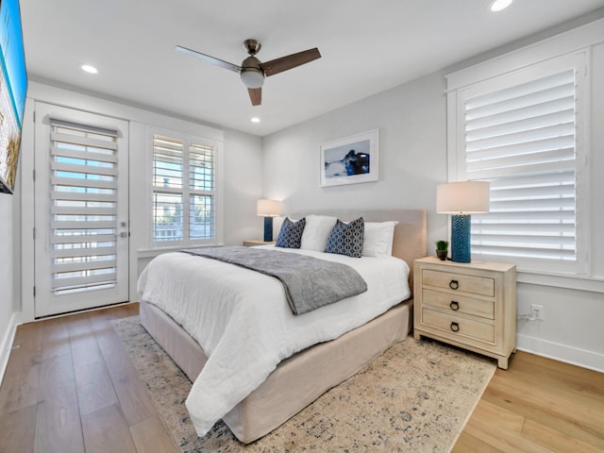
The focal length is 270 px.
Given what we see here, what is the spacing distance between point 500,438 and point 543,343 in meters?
1.26

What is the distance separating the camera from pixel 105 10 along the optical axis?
2008 millimetres

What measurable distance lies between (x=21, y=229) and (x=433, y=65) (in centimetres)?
456

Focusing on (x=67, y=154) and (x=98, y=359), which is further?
(x=67, y=154)

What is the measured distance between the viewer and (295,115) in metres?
4.04

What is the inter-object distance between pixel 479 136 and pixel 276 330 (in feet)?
8.18

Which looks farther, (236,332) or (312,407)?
(312,407)

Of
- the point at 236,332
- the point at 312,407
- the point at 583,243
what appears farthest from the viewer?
the point at 583,243

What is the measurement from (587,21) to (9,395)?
186 inches

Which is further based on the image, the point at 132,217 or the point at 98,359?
the point at 132,217

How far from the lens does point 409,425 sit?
147cm

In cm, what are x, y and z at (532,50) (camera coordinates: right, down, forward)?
(190, -145, 225)

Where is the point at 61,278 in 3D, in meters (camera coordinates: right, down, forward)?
(-2.72, 0.59, 3.09)

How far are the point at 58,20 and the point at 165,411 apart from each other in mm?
2926

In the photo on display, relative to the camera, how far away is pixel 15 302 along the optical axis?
9.37ft

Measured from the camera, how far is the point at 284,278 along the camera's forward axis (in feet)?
5.34

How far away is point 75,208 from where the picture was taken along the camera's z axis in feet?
10.3

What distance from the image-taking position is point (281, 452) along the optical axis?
1.30 meters

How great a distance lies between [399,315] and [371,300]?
46 centimetres

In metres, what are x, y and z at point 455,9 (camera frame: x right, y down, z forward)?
(1.11, -1.56, 1.97)

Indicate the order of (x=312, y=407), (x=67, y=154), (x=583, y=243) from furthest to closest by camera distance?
(x=67, y=154) > (x=583, y=243) > (x=312, y=407)

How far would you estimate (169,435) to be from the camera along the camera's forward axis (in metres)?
1.41

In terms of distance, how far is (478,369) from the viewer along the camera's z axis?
6.62ft
